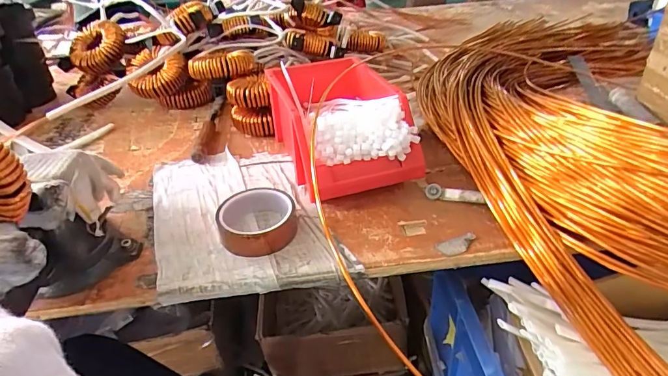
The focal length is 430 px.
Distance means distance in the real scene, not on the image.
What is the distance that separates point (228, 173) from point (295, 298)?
54.3 cm

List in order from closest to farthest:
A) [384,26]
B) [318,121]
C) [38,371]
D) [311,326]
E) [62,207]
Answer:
[38,371] < [62,207] < [318,121] < [311,326] < [384,26]

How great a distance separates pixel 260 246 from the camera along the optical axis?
49.3 centimetres

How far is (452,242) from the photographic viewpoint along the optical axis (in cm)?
48.8

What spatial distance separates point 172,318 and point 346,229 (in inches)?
26.70

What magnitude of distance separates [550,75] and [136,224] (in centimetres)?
80.2

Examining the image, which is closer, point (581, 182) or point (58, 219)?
point (58, 219)

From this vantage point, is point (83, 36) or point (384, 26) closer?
point (83, 36)

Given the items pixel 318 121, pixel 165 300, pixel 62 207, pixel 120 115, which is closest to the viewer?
pixel 62 207

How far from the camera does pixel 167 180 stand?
62.1 centimetres

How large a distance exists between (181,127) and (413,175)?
0.445 metres

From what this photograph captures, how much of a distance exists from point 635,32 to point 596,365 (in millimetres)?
902

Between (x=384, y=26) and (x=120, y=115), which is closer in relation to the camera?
(x=120, y=115)

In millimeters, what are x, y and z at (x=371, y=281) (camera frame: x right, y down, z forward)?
(95, 238, 1088)

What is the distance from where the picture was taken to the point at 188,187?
0.604 meters

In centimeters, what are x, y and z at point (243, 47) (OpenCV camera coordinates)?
(-17.5, -27.2, 82.4)

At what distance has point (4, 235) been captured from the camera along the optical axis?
33.2cm

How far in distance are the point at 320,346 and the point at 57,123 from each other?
68.0cm

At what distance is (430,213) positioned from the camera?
536 mm

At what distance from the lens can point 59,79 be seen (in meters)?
0.961

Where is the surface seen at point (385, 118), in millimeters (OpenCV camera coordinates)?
(65, -87, 538)

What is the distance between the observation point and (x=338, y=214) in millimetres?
538

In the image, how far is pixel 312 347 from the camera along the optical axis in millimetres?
907
